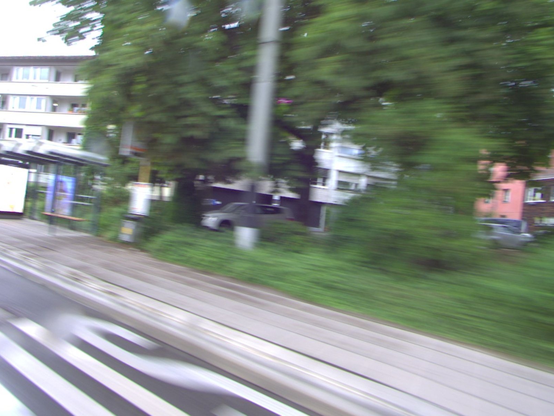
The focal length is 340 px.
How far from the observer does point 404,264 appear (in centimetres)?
650

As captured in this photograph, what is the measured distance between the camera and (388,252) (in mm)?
7147

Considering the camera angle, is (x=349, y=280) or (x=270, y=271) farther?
(x=270, y=271)

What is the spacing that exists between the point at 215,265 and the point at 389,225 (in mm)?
3790

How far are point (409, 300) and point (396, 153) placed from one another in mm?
3020

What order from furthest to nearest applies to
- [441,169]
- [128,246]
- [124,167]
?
[124,167] > [128,246] > [441,169]

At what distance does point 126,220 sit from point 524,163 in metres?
20.2

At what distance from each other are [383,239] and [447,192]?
145 centimetres

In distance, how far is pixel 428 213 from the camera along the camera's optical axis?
21.1 ft

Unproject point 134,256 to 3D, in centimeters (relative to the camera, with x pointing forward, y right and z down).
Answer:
(836, -358, 115)

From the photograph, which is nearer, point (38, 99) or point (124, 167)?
point (124, 167)

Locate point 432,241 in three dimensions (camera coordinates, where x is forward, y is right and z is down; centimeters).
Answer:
(636, 283, 59)

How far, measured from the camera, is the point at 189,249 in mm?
8363

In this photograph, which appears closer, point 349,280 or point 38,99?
point 349,280

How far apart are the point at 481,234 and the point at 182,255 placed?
6549 millimetres

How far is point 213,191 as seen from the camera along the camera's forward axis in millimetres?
26644

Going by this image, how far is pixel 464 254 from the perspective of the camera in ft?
20.5

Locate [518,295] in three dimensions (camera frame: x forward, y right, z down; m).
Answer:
(5.22, 3.57, 1.24)

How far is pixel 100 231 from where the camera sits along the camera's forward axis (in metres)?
11.2

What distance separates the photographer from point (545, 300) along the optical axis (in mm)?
4845

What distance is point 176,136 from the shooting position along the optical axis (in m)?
9.32

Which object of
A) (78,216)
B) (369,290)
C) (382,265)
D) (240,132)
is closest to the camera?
(369,290)

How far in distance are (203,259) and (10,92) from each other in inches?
1439
